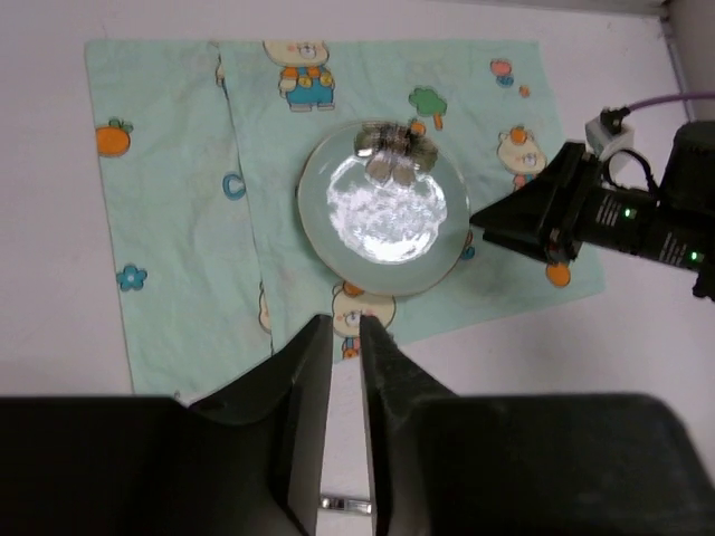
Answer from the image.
<question>Estimate how far from the lens the spot at pixel [105, 182] is. (in m)</question>
<answer>About 0.409 m.</answer>
<question>How far is the spot at pixel [95, 317] located from the spot at pixel [652, 236]? (in m)</question>
<answer>About 0.488 m.</answer>
<question>Estimate the camera's range to the spot at pixel [95, 317]. (in m)</question>
<answer>About 0.388 m.</answer>
<question>Which has the larger distance to the camera, the spot at pixel [652, 236] or the spot at pixel [573, 104]?</question>
<answer>The spot at pixel [573, 104].</answer>
